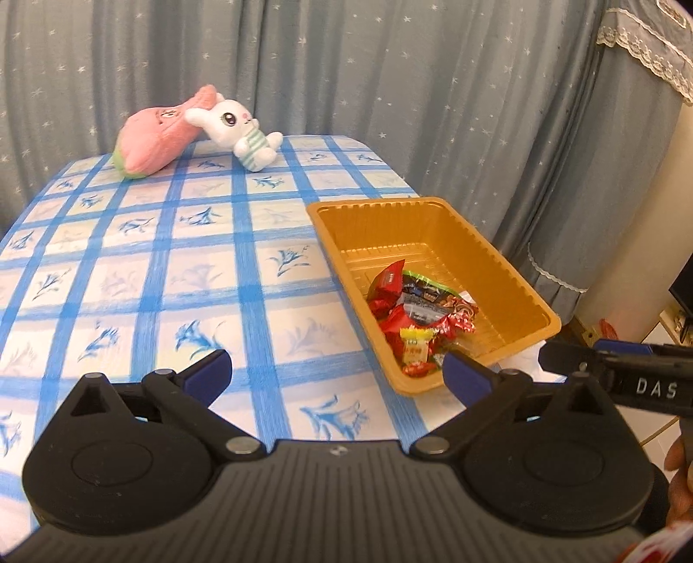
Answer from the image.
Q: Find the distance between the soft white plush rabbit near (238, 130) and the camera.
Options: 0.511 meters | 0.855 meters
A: 0.511 meters
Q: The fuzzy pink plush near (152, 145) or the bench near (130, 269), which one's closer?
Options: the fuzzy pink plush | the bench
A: the bench
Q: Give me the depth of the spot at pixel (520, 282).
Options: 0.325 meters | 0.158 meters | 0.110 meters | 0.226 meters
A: 0.325 meters
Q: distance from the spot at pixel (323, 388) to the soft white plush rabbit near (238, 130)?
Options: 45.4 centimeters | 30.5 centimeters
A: 45.4 centimeters
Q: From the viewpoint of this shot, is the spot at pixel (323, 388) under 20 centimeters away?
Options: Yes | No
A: No
